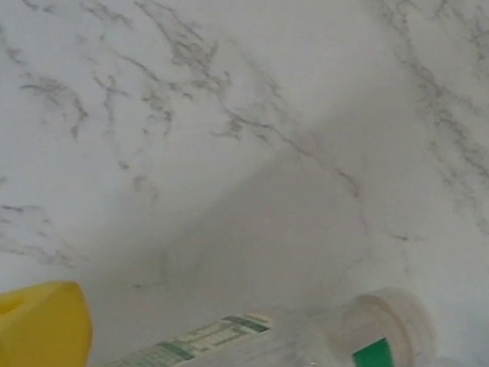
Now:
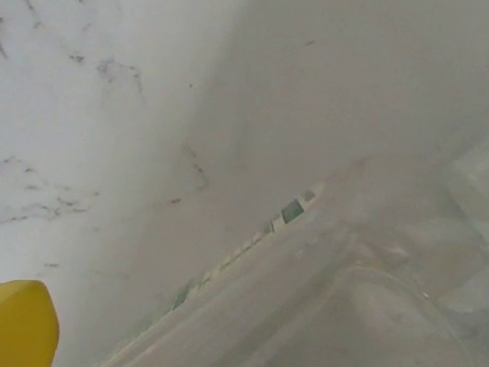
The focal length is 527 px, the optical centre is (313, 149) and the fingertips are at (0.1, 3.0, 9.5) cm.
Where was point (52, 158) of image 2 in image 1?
[69, 220]
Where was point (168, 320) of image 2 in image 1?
out of view
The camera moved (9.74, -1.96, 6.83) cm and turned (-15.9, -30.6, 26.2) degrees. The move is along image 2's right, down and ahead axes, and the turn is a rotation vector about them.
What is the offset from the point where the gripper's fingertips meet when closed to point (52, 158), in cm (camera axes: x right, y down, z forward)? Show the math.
Match in image 1: (69, 220)
Lens distortion: small
Corrected for the turn = (69, 220) rotated by (15.9, 30.6, -26.2) degrees = (378, 105)
Parallax in x = 378 − 52 = 326 px
Pixels from centre = 378 − 313 = 65 px
Depth = (focal length × move right − pixels from centre × move ahead) ÷ parallax = (527 × 9.74 − 65 × 6.83) ÷ 326 = (5132.98 − 443.95) ÷ 326 = 4689.03 ÷ 326 = 14.4 cm
Right of the camera = (x − centre x) × depth ÷ focal length = (52 − 313) × 14.4 ÷ 527 = -7.1 cm
Down from the camera = (y − centre y) × depth ÷ focal length = (158 − 149) × 14.4 ÷ 527 = 0.2 cm
From the fingertips = (right, down, depth) − fingertips = (-7.1, 0.2, 14.4) − (0.1, 3.0, 9.5) = (-7.2, -2.8, 4.9) cm
Would the fingertips close on that exact spot? no
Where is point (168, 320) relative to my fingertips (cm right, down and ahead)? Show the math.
Match in image 1: out of view, so can't triangulate
Depth by eye ≈ 9.6 cm
Right of the camera = (x − centre x) × depth ÷ focal length = (168 − 313) × 9.6 ÷ 527 = -2.6 cm
Down from the camera = (y − centre y) × depth ÷ focal length = (320 − 149) × 9.6 ÷ 527 = 3.1 cm
From the fingertips = (right, down, depth) − fingertips = (-2.6, 3.1, 9.6) − (0.1, 3.0, 9.5) = (-2.7, 0.1, 0.1) cm
Would the fingertips close on that exact spot? maybe
